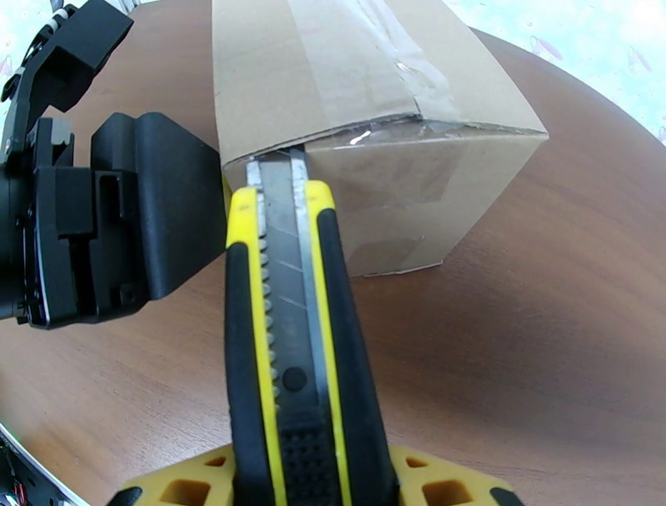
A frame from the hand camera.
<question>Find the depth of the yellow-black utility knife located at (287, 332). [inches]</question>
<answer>3.0 inches</answer>
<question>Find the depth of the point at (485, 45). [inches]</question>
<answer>13.9 inches</answer>
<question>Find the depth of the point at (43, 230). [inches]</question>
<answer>2.5 inches</answer>
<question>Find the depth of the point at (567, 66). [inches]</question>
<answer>14.5 inches</answer>
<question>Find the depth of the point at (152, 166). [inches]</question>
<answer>3.6 inches</answer>
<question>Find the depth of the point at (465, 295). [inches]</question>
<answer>10.1 inches</answer>
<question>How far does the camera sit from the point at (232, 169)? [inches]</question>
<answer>4.1 inches</answer>
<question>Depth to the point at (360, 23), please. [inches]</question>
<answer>4.5 inches</answer>
